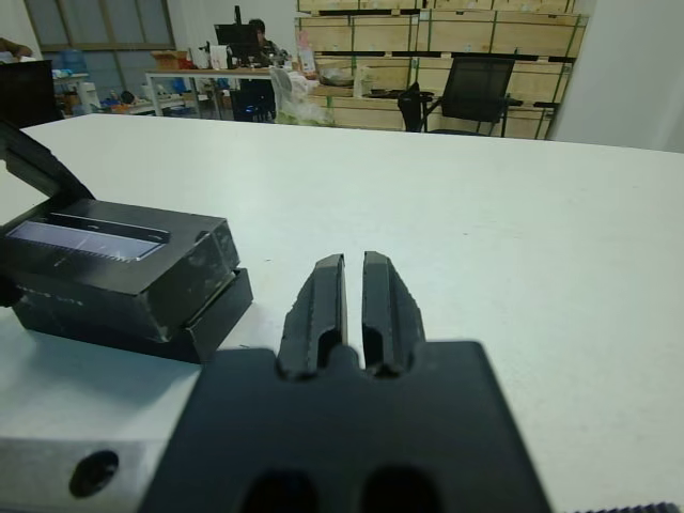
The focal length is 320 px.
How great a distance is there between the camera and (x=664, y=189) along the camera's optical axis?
0.339 m

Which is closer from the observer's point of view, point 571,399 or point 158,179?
point 571,399

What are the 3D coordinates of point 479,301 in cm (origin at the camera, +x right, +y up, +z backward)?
(7.0, -1.5, -17.6)

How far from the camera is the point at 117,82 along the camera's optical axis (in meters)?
3.443

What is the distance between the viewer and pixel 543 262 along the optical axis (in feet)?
0.692

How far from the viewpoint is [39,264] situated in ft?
0.415

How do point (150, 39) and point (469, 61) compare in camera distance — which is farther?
point (150, 39)

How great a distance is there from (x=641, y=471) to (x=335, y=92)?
2.726 metres

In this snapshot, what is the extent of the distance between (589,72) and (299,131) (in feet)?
7.183

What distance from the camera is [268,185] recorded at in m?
0.336

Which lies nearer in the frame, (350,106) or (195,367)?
(195,367)

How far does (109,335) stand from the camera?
0.138m

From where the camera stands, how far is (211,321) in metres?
0.141

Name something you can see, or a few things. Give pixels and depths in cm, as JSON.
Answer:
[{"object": "box", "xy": [208, 319], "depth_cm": 13.9}, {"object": "desk", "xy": [237, 73], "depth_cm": 260.2}, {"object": "lid", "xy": [119, 244], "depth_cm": 13.4}]

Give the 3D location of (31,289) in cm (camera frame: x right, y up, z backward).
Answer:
(-13.6, -0.6, -13.1)

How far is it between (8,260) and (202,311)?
0.276 feet

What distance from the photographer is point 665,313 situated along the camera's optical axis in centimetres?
16.9

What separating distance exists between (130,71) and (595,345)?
4.903 metres
